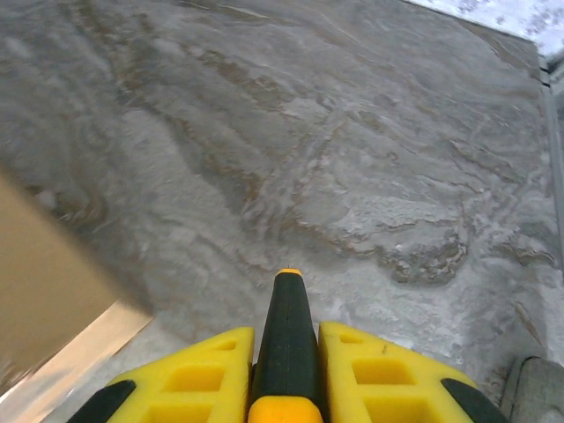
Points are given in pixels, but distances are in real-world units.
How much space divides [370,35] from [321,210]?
27.2 centimetres

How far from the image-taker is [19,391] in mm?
157

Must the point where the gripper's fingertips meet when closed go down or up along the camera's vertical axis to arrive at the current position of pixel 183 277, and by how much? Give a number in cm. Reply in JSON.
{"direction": "down", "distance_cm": 2.7}

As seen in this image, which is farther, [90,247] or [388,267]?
[388,267]

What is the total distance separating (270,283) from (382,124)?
9.56 inches

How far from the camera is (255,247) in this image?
1.153 ft

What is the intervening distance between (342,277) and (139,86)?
0.305 metres

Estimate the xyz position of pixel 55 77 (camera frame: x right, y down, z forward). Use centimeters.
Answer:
(-24.4, -14.5, 36.5)

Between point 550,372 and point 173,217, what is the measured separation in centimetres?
40.9

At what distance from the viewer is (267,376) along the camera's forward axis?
6.9cm

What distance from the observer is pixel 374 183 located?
0.402 metres

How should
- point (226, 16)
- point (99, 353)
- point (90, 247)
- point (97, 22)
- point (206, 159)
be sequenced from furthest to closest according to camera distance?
point (226, 16), point (97, 22), point (206, 159), point (90, 247), point (99, 353)

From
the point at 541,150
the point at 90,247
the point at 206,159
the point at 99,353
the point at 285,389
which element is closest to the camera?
the point at 285,389

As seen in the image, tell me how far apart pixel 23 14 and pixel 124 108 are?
0.160m

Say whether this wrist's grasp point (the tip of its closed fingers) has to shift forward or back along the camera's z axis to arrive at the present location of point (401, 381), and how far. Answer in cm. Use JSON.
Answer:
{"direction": "back", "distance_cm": 2.1}

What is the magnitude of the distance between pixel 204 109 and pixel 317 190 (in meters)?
0.157

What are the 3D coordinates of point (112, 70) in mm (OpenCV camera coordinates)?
(-191, -158, 381)

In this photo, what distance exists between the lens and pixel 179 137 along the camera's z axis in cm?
37.2

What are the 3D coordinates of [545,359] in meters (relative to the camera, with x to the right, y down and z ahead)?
(0.290, 0.162, 0.376)

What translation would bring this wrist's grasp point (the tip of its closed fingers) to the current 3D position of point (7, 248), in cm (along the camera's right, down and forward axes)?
(-13.2, -1.8, 6.9)

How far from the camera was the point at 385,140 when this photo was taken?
424mm

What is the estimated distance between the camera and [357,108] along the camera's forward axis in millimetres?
431

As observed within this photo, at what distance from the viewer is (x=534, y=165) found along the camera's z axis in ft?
1.510

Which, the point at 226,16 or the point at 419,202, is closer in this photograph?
the point at 419,202

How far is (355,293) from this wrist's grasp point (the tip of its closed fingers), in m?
0.279

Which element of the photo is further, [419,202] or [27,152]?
[419,202]

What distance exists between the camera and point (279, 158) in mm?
388
